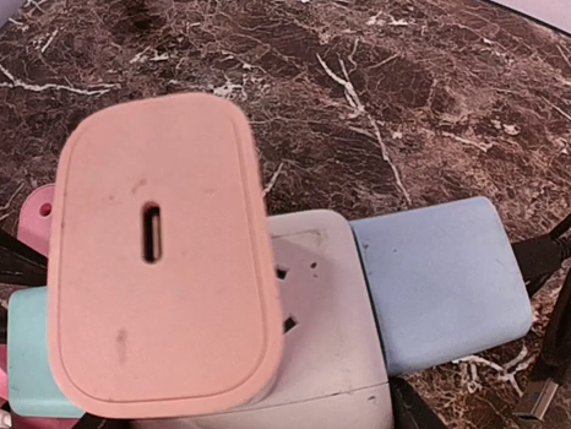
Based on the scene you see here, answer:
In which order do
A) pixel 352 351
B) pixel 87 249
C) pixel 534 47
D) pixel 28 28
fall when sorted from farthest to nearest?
pixel 28 28 > pixel 534 47 > pixel 352 351 > pixel 87 249

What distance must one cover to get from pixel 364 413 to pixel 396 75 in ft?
1.134

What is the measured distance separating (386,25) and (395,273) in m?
0.369

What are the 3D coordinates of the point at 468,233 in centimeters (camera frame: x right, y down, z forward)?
(4.7, 0.5, 10.1)

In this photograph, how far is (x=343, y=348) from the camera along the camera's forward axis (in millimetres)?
81

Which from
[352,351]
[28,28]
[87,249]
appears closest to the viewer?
[87,249]

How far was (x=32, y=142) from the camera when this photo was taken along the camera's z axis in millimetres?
372

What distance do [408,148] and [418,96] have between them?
58mm

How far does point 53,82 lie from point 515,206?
478 mm

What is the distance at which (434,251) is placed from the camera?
0.099 metres

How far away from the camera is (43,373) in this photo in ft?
0.322

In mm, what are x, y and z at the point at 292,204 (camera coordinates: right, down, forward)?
(5, -8, 325)

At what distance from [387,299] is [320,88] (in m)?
0.303

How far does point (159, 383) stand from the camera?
50 millimetres

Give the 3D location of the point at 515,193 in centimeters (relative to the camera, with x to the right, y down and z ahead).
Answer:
(19.0, -1.5, 31.3)

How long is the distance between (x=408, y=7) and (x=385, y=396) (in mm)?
427

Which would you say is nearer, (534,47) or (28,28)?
(534,47)

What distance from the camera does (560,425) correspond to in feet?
0.787

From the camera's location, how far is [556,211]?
0.303m

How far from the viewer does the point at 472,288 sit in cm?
9.5

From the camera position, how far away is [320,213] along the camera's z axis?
9.5 cm

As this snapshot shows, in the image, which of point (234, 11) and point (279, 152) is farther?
point (234, 11)

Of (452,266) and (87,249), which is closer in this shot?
(87,249)
